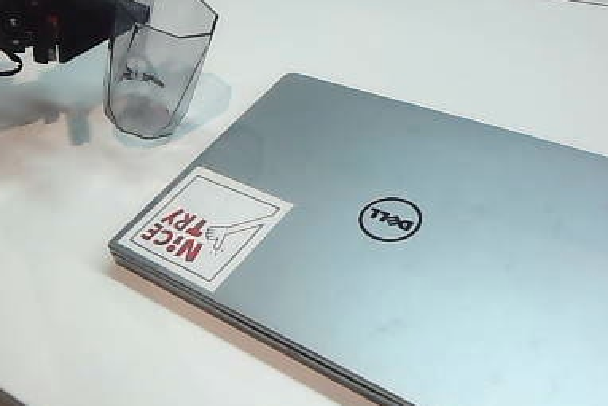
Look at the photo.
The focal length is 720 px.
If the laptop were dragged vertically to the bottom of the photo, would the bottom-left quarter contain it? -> No
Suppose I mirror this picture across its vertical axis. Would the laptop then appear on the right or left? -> Left
